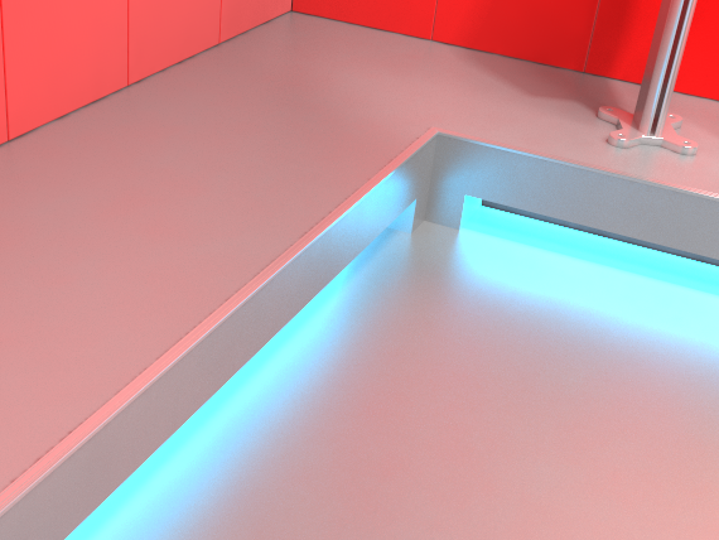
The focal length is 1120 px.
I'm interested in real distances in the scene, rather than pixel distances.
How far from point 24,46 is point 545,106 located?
4.71ft

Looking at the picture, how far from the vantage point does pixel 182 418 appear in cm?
190

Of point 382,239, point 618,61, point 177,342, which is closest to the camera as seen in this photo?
point 177,342

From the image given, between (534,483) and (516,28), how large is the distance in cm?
190

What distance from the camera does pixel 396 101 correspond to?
310 cm

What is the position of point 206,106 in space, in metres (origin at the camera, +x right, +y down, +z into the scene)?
(-0.40, -0.42, 2.91)

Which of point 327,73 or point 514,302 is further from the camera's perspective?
point 327,73

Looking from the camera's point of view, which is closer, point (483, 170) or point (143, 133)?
point (143, 133)

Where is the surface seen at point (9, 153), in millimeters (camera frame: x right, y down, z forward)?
(-786, -262, 2506)

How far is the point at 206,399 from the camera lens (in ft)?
6.50

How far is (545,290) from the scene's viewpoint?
2.74 meters

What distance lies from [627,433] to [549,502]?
31 cm

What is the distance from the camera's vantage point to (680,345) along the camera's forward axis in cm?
257

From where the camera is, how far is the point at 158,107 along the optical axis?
286 centimetres

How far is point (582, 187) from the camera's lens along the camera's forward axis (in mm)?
2829

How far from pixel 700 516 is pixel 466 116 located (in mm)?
1383

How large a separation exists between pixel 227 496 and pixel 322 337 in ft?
1.94

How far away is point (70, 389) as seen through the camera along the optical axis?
171 centimetres

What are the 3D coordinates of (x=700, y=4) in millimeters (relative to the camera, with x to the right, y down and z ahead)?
(977, -758, 3322)

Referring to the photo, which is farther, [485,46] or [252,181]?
[485,46]

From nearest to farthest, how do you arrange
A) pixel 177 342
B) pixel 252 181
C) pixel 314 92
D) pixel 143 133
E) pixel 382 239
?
pixel 177 342, pixel 252 181, pixel 143 133, pixel 382 239, pixel 314 92

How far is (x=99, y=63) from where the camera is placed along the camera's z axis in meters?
2.83

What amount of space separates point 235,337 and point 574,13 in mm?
1903
